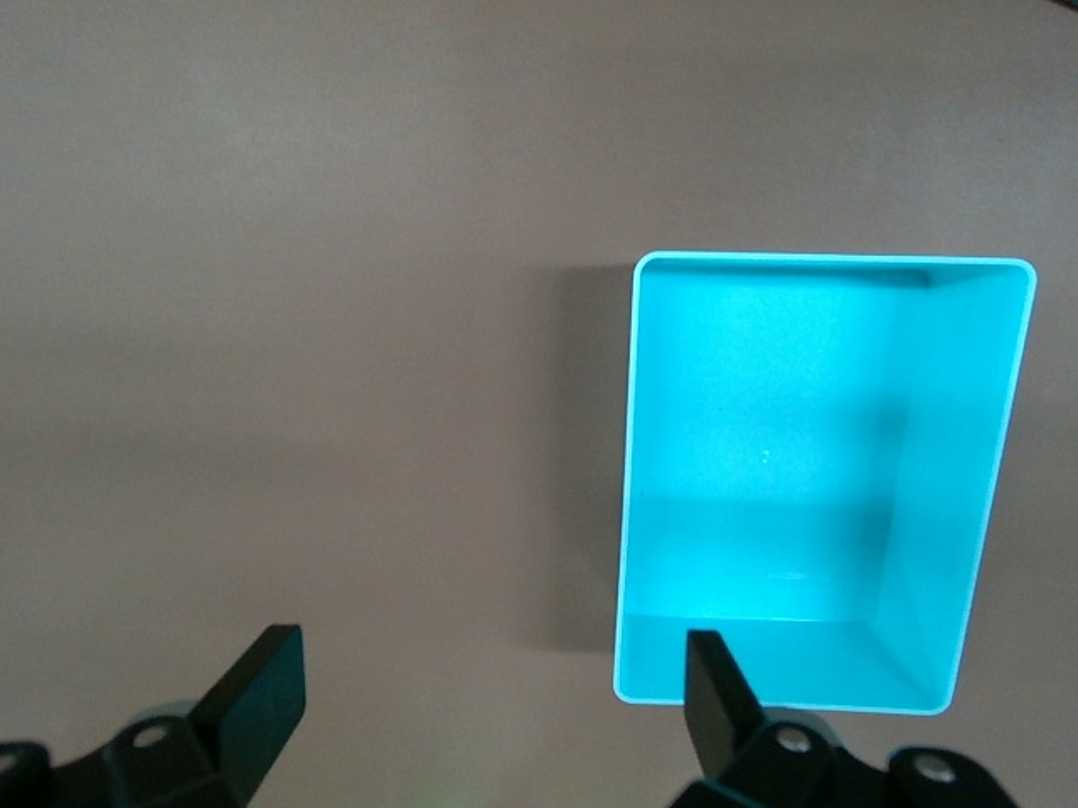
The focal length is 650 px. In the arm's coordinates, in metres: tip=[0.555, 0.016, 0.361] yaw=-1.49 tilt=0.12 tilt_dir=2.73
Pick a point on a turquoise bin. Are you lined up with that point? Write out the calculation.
Turquoise bin: pixel (821, 396)
Spot straight below the gripper: (551, 379)
Gap right in the image ~ 0.211 m
Gap up in the image ~ -0.013 m
Image right, in the arm's axes = (cos(yaw), sin(yaw)) = (cos(-1.49), sin(-1.49)) = (0.081, -0.997)
Image up, in the arm's axes = (-sin(yaw), cos(yaw)) = (0.997, 0.081)
Move = gap right * image right + gap up * image up = 0.211 * (0.081, -0.997) + (-0.013) * (0.997, 0.081) = (0.004, -0.211) m
Goal = tip + move = (0.555, 0.016) + (0.004, -0.211) = (0.559, -0.195) m
Distance to move = sqrt(0.004**2 + (-0.211)**2) = 0.211 m
Lined up (within 0.02 m)? 0.211 >= 0.02, so no
